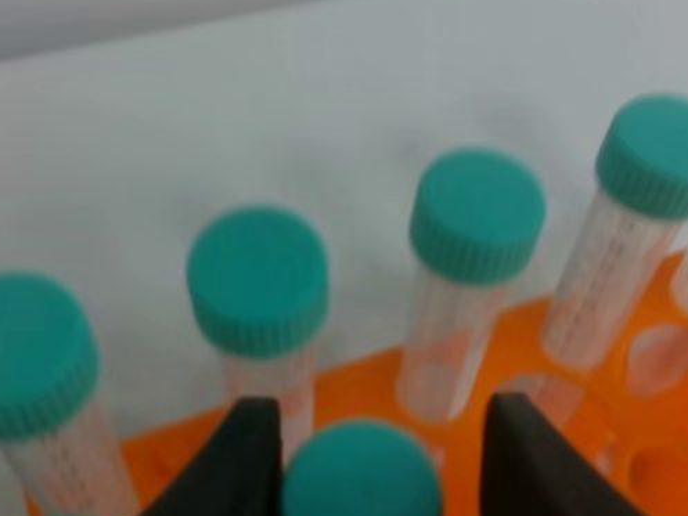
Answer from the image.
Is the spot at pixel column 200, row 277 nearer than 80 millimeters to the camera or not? no
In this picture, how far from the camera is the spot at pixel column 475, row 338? ~144 millimeters
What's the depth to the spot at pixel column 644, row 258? ~144 millimeters
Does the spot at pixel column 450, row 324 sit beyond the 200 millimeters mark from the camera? no
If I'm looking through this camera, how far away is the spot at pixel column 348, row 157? ~282 millimeters
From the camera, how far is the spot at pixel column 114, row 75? ~299 millimeters
